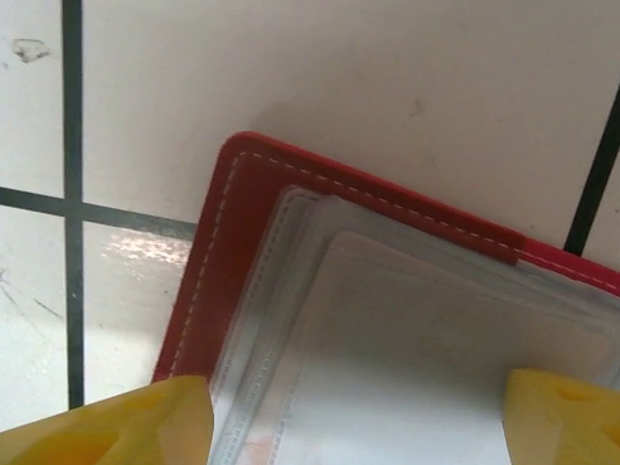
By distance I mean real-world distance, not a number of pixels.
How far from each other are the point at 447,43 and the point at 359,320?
52 mm

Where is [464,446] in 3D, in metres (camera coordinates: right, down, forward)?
(0.031, 0.043, 0.100)

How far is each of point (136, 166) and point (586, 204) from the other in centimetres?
8.7

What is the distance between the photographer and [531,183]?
90 mm

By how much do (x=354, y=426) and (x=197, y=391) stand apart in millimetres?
33

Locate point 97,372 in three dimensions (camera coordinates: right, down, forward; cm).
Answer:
(-4.9, 3.2, 11.9)

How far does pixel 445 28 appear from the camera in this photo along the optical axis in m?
0.082

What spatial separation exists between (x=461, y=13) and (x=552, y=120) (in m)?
0.025

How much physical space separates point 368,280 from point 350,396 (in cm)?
2.5

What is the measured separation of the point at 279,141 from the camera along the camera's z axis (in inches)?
3.65

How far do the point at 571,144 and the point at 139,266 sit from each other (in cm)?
8.9

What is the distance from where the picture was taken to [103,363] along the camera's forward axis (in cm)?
11.8

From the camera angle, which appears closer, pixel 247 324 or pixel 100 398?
pixel 247 324

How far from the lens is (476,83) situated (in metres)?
0.085

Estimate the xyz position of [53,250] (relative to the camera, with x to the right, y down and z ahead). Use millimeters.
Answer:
(-54, 4, 108)

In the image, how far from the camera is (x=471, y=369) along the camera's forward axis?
0.094 m

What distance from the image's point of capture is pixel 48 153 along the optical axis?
101 mm

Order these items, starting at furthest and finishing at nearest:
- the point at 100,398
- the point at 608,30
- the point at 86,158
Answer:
1. the point at 100,398
2. the point at 86,158
3. the point at 608,30

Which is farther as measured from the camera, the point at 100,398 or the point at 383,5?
the point at 100,398

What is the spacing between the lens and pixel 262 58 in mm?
89

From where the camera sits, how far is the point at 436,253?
0.089m

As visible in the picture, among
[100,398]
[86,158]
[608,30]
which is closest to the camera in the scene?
[608,30]
